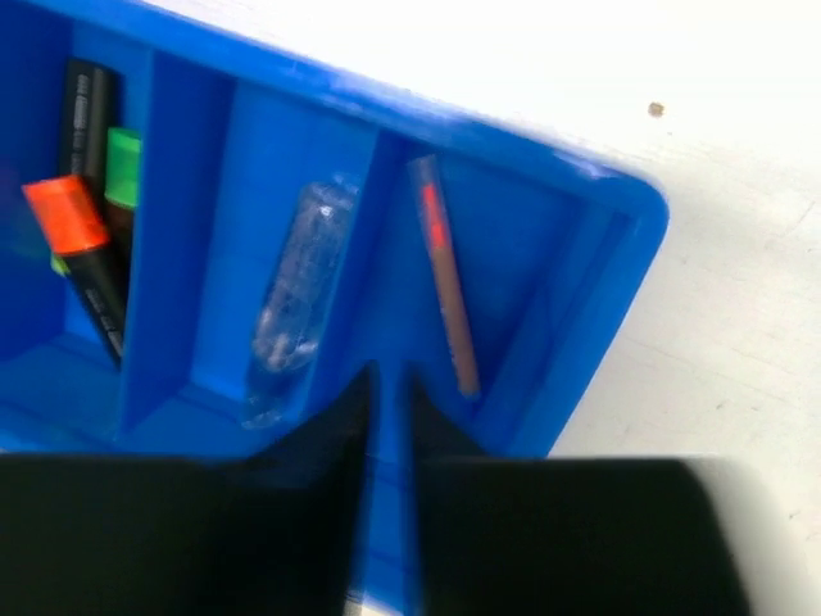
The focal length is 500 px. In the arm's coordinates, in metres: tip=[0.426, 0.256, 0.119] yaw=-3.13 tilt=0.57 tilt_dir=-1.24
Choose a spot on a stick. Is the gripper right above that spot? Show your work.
Stick: at (445, 275)
Spot straight below the gripper: (437, 284)
Offset right in the picture: about 0.003 m
Offset up in the picture: about 0.005 m
Picture right, in the arm's axes = (cos(yaw), sin(yaw)) = (cos(-3.13), sin(-3.13)) = (-1.000, -0.012)
Picture up, in the arm's axes = (-sin(yaw), cos(yaw)) = (0.012, -1.000)
Move = offset right * picture right + offset up * picture up = 0.003 * (-1.000, -0.012) + 0.005 * (0.012, -1.000) = (-0.003, -0.005) m
Goal = tip + move = (0.426, 0.256) + (-0.003, -0.005) = (0.423, 0.251) m
Distance to move = sqrt((-0.003)^2 + (-0.005)^2) = 0.006 m
Lined up (within 0.02 m)? 0.006 < 0.02, so yes
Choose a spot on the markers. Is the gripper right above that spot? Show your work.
Markers: at (90, 245)
Spot straight below the gripper: (437, 284)
Offset right in the picture: about -0.163 m
Offset up in the picture: about 0.016 m
Picture right, in the arm's axes = (cos(yaw), sin(yaw)) = (cos(-3.13), sin(-3.13)) = (-1.000, -0.012)
Picture up, in the arm's axes = (-sin(yaw), cos(yaw)) = (0.012, -1.000)
Move = offset right * picture right + offset up * picture up = -0.163 * (-1.000, -0.012) + 0.016 * (0.012, -1.000) = (0.163, -0.014) m
Goal = tip + move = (0.426, 0.256) + (0.163, -0.014) = (0.589, 0.242) m
Distance to move = sqrt(0.163^2 + (-0.014)^2) = 0.164 m
Lined up (within 0.02 m)? 0.164 >= 0.02, so no
